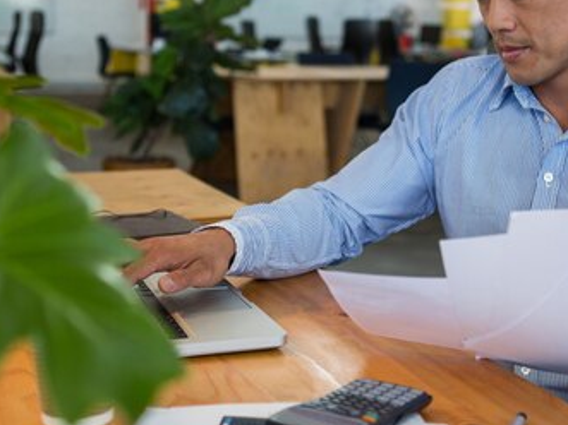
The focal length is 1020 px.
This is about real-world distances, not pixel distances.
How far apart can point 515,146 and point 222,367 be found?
25.9 inches

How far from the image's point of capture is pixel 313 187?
1615 millimetres

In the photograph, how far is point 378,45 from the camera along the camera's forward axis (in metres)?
11.2

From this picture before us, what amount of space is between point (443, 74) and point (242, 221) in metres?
0.49

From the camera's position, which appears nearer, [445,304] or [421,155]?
[445,304]

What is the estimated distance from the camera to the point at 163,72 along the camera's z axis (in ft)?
16.7

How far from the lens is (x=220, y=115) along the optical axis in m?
5.87

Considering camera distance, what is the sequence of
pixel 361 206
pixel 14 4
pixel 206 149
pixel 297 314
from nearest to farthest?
1. pixel 297 314
2. pixel 361 206
3. pixel 206 149
4. pixel 14 4

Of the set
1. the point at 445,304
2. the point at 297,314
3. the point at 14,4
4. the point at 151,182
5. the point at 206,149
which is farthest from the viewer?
the point at 14,4

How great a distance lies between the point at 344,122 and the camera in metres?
6.13

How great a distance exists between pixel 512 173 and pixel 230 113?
4548mm

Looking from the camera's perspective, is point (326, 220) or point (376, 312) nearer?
point (376, 312)

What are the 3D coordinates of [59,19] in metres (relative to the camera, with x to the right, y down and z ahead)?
(-3.01, -2.60, 13.76)

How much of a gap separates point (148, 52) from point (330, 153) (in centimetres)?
412

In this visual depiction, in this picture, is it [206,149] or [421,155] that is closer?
[421,155]

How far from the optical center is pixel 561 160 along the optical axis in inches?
58.9

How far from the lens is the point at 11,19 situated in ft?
44.2

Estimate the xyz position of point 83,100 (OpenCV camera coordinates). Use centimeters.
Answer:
(-221, -124, 1132)

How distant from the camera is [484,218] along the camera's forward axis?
1.56 metres

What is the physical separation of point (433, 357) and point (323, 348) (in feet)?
0.42

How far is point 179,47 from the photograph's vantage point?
516 cm

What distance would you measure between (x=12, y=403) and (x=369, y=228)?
0.75 metres

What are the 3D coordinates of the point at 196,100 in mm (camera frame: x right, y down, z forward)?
(-435, -560, 5074)
